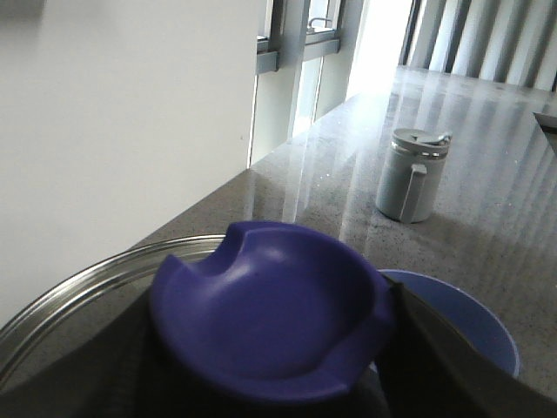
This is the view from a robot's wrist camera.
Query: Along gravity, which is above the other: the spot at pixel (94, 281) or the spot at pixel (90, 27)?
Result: The spot at pixel (90, 27)
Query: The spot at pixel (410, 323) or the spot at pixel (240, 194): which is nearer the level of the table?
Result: The spot at pixel (240, 194)
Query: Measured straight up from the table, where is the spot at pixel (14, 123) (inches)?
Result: 7.1 in
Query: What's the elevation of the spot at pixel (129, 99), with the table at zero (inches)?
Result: 6.9 in
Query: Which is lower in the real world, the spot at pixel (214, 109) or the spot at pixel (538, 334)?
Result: The spot at pixel (538, 334)
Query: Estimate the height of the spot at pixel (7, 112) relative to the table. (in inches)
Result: 7.4 in
